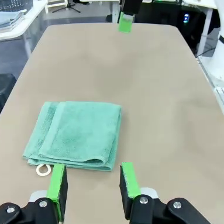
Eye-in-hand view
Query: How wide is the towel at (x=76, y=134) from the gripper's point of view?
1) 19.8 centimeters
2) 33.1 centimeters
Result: 1
